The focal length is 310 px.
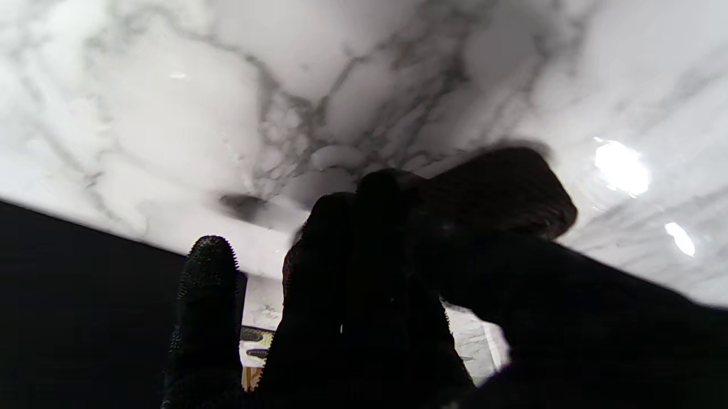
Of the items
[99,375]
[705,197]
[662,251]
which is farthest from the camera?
[662,251]

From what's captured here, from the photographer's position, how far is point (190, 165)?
0.408 ft

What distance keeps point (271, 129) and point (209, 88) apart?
0.077ft

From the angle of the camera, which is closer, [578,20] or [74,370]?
[578,20]

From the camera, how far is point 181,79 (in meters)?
0.09

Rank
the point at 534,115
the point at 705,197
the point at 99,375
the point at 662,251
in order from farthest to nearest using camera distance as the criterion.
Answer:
the point at 662,251
the point at 705,197
the point at 99,375
the point at 534,115

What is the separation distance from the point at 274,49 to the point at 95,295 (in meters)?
0.14

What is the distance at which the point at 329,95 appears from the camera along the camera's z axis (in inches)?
4.04

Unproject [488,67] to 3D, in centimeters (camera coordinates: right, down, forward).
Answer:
(4.2, -4.5, 9.8)

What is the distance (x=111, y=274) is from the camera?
154 mm

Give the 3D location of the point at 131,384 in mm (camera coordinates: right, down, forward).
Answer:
(-104, 82, 142)

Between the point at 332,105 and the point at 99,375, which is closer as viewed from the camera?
the point at 332,105

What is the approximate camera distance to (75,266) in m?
0.14

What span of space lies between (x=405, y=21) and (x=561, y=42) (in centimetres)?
4.9

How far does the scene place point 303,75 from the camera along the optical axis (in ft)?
0.32

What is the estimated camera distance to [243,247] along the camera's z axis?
0.597 ft

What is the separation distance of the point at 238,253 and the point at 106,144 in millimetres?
93

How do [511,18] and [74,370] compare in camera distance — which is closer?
[511,18]

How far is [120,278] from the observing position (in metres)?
0.16

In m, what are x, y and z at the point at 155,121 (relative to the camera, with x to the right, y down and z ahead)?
(-0.069, -0.030, 0.106)

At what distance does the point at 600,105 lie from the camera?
0.11m

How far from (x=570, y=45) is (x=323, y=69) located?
0.248 feet
